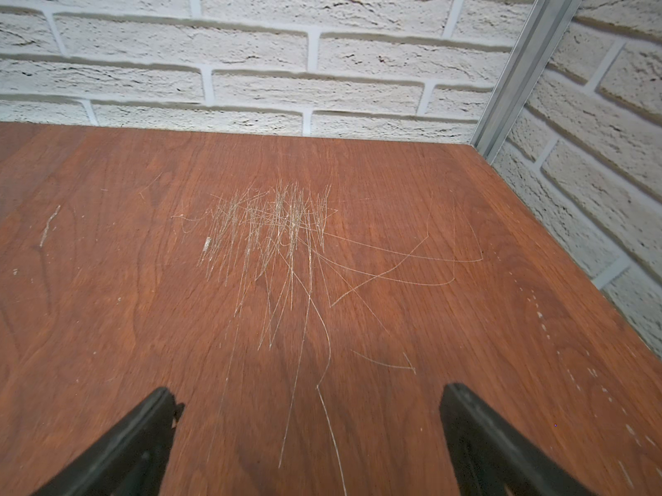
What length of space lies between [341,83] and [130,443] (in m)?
0.436

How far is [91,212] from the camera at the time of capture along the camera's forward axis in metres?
0.245

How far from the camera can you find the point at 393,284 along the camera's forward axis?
0.235m

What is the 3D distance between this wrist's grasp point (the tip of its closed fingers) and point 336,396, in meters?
0.085

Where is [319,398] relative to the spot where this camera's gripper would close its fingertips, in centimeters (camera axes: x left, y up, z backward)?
(0.1, -3.6, -7.5)

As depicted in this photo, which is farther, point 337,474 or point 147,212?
point 147,212

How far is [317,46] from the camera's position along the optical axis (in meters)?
0.375

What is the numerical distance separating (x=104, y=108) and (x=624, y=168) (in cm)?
61.8

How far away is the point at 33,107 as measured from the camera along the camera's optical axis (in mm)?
349

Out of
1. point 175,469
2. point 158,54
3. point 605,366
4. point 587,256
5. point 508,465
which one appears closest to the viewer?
point 508,465

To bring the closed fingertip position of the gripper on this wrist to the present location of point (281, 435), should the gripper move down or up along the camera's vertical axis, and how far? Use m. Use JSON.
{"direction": "down", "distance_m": 0.048}

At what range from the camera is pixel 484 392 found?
0.614ft

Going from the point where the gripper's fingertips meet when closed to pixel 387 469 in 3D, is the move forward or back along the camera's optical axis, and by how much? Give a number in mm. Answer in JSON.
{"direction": "forward", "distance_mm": 57}

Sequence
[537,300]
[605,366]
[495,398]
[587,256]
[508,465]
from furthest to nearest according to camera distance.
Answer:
[587,256] > [537,300] > [605,366] > [495,398] > [508,465]

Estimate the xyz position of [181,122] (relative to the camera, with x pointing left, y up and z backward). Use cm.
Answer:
(22.6, 17.6, -40.2)

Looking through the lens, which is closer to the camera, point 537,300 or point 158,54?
point 537,300

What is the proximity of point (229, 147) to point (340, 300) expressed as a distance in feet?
0.820

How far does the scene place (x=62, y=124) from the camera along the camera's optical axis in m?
0.337

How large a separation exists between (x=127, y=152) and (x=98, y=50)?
13.9cm

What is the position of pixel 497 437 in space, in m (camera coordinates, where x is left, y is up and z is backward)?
(-0.043, -0.047, -0.077)

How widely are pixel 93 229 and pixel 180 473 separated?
20.6cm

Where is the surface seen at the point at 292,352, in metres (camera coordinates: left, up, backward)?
(0.027, -0.065, -0.186)

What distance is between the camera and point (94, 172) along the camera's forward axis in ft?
0.930

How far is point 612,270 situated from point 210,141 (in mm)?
467

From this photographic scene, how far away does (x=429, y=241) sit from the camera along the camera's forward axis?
27.5 cm

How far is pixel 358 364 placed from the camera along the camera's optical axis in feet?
0.615
